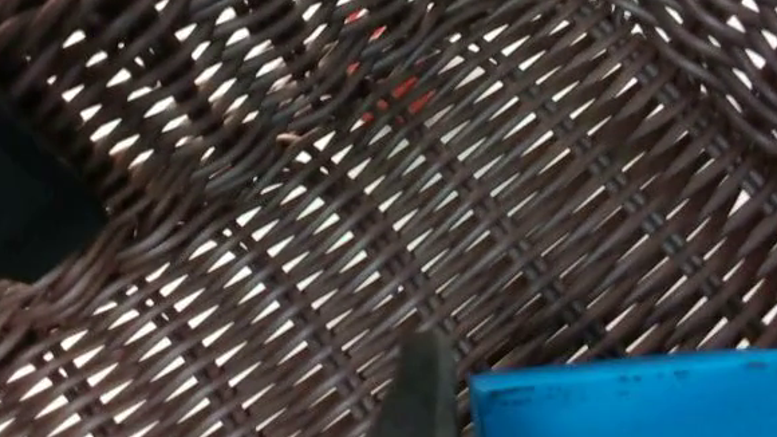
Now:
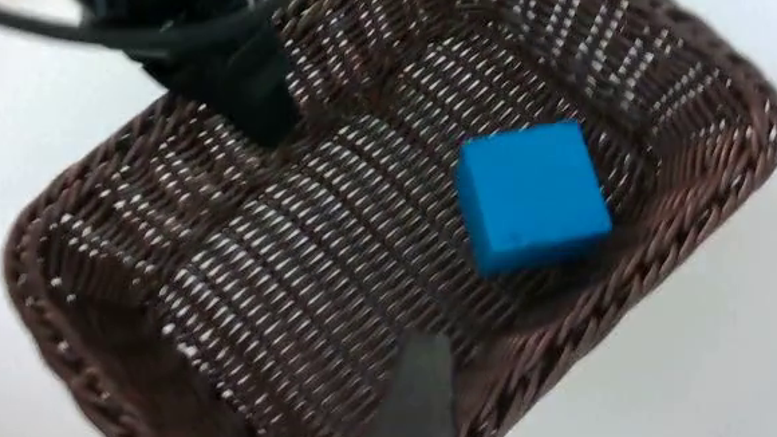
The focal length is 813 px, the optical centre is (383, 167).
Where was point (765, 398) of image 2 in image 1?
out of view
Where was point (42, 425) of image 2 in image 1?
out of view
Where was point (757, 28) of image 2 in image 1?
out of view
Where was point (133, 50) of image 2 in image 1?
moved
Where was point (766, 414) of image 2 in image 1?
out of view
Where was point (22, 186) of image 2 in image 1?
out of view
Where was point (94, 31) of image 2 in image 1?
moved
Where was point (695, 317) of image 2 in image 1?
out of view
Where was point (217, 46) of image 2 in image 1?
out of view
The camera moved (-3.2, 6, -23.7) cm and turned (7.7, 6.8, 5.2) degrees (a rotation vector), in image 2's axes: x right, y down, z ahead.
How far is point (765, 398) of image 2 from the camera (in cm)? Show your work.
Same point in image 1: out of view, so can't triangulate
Estimated depth ~ 44.1 cm
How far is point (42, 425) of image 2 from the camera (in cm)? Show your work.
Same point in image 1: out of view, so can't triangulate
Estimated depth ~ 45.4 cm
